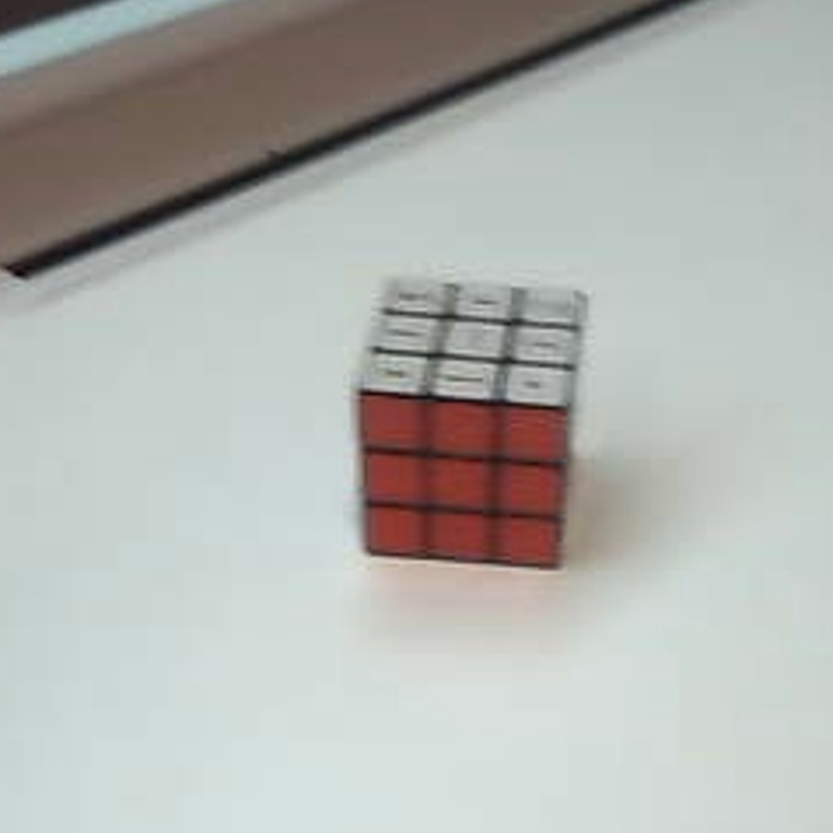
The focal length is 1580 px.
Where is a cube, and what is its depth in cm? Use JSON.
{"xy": [467, 372], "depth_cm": 42.1}
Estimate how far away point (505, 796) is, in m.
0.391
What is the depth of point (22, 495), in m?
0.467
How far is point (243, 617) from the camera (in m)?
0.434
